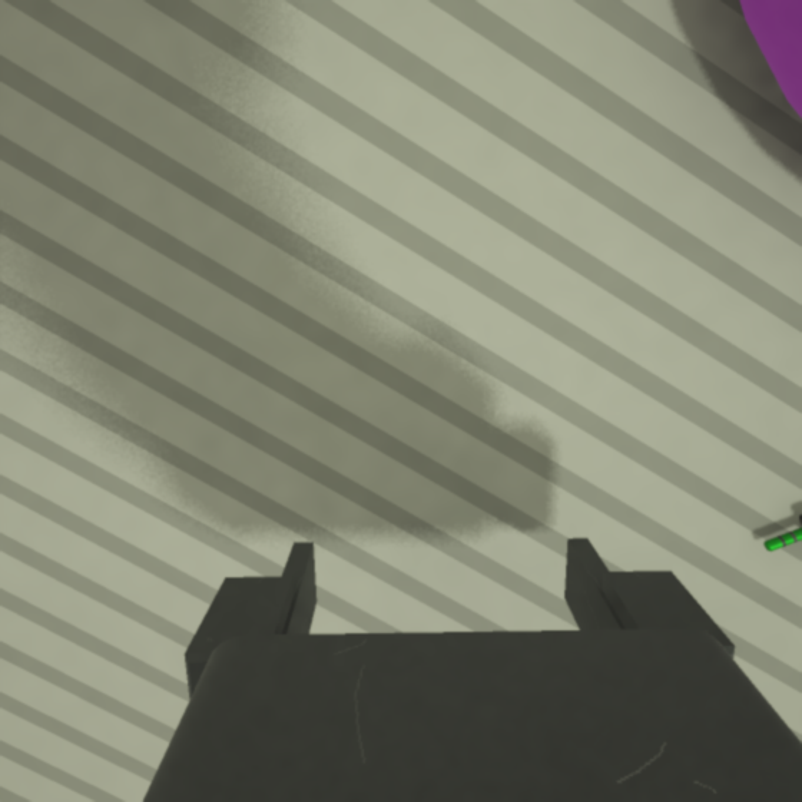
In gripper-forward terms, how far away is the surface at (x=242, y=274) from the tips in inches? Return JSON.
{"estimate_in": 1.2}
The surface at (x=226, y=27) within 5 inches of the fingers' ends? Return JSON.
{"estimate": false}
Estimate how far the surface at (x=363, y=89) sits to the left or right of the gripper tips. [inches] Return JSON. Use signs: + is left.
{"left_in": 0.8}
